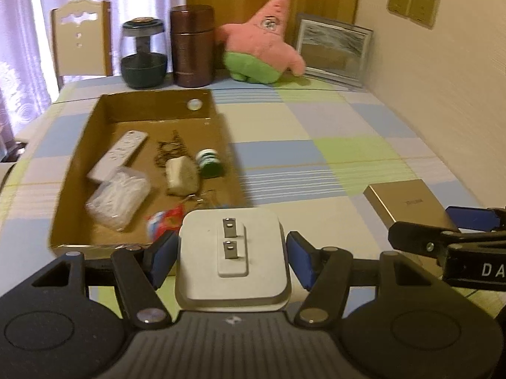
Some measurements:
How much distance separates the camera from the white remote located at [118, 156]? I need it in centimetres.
40.4 cm.

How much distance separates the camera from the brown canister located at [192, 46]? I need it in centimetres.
58.8 cm.

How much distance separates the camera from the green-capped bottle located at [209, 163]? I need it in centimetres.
39.4 cm.

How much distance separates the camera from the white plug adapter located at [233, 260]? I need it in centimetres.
12.7 cm.

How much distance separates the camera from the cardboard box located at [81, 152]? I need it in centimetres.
35.2 cm.

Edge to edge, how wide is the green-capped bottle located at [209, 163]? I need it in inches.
1.4 in.

